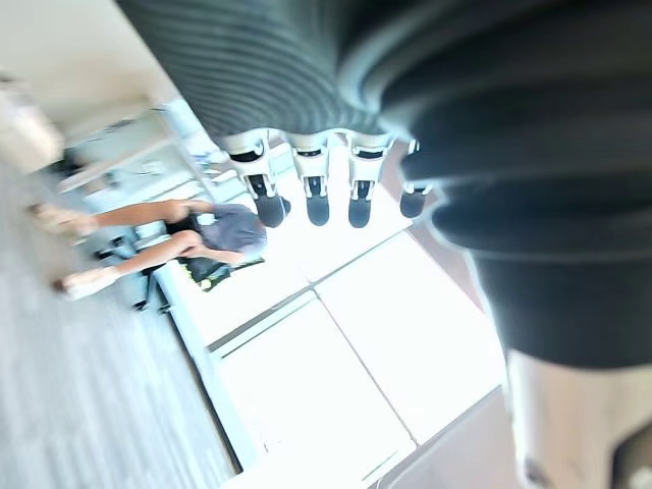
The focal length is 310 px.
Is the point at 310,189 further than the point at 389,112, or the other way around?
the point at 310,189

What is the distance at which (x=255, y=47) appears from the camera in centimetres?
6.8

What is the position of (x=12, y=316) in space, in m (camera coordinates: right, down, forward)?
(-1.024, 0.198, 0.971)

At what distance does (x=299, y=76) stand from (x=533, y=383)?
9.2 cm

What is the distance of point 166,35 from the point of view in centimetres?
6.8

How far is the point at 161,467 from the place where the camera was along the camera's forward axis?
49.50 inches

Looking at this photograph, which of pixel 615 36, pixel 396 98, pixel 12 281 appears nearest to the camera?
pixel 615 36

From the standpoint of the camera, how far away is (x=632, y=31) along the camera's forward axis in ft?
0.138

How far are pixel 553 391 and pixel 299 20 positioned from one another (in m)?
0.096

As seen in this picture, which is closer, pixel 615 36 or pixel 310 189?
pixel 615 36

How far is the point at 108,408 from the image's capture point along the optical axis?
45.93 inches

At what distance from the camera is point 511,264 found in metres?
0.065

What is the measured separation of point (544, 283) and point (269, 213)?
127mm

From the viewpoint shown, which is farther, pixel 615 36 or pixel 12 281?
pixel 12 281

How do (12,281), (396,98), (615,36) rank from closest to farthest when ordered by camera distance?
(615,36) → (396,98) → (12,281)

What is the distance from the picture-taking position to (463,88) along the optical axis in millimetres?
55

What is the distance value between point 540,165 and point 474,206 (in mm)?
14

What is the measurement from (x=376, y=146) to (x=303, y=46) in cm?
5.8

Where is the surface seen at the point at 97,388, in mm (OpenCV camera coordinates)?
(-904, 512, 1174)

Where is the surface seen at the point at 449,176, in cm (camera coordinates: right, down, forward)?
(2.4, -1.6, 6.4)

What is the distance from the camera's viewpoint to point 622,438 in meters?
0.065

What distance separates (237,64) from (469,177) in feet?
0.193

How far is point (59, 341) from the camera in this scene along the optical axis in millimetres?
1124
